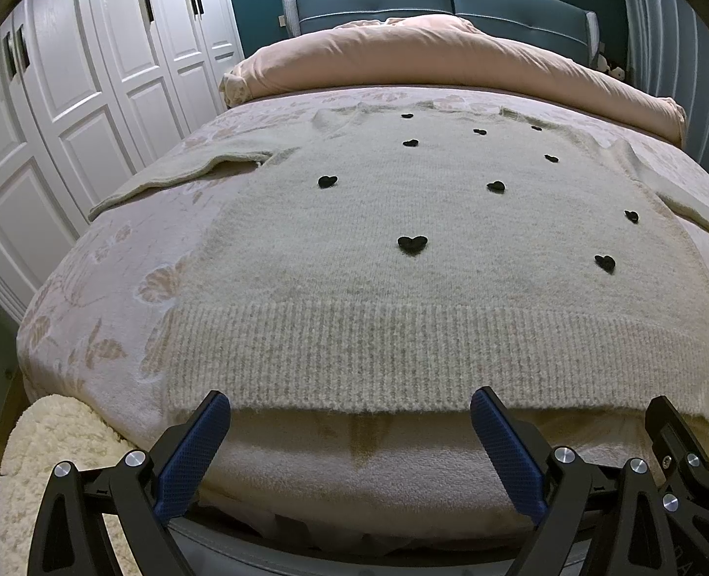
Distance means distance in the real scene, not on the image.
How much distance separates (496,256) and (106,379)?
29.9 cm

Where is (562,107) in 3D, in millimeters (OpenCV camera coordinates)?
(584, -526, 597)

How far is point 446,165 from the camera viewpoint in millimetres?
293

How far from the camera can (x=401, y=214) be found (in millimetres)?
231

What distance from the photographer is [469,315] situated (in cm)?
16.0

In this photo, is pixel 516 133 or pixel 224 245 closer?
pixel 224 245

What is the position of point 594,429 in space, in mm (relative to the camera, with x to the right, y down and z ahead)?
(129, 72, 112)

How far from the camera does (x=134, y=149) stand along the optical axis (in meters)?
0.932

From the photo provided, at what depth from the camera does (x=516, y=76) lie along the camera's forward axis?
2.022 ft

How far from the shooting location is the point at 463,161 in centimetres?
29.9

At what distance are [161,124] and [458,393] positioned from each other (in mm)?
1543

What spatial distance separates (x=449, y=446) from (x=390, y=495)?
3.7 cm

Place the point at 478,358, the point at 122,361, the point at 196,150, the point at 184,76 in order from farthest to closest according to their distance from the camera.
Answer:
the point at 184,76, the point at 196,150, the point at 122,361, the point at 478,358

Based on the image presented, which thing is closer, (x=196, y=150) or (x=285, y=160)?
(x=285, y=160)

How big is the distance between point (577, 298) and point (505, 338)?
67 mm

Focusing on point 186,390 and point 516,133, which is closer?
point 186,390

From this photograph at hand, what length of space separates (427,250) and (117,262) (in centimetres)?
31.3

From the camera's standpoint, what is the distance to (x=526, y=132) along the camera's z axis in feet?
1.242

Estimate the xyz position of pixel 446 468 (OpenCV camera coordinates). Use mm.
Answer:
(44, 84, 120)

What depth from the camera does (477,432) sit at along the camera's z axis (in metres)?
0.097

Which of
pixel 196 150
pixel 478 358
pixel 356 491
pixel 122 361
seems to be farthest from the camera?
pixel 196 150

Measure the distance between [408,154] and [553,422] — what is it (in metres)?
0.297

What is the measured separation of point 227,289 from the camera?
19.1 centimetres
